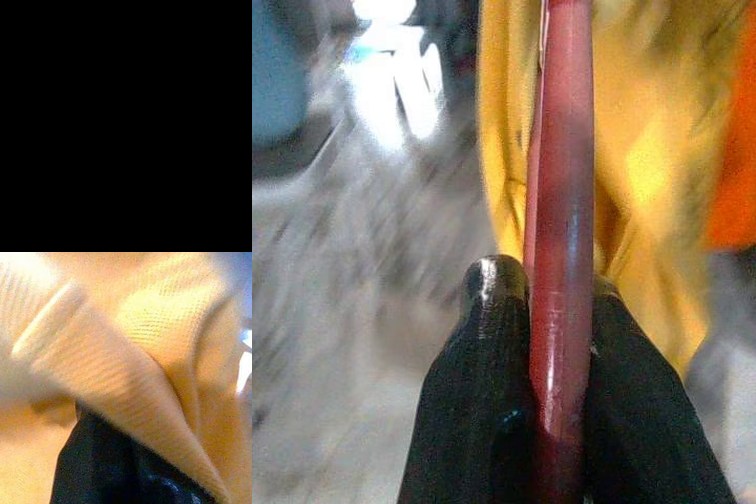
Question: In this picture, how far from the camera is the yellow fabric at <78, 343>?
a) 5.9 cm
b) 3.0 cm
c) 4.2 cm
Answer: a

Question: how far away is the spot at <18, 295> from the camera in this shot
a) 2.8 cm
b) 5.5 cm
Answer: b

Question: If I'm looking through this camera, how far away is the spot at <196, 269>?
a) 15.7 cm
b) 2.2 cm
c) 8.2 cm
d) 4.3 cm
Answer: c

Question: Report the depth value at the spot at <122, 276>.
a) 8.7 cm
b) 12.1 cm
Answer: a

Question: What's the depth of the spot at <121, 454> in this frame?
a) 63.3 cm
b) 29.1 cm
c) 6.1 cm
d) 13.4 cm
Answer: c

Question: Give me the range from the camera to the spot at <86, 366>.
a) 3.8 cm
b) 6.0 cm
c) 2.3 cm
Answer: b

